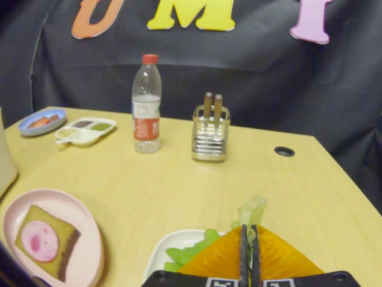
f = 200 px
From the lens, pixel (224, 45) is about 650 millimetres away.
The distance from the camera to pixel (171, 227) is 251 millimetres.
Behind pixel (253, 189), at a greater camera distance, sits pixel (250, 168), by 68 millimetres.
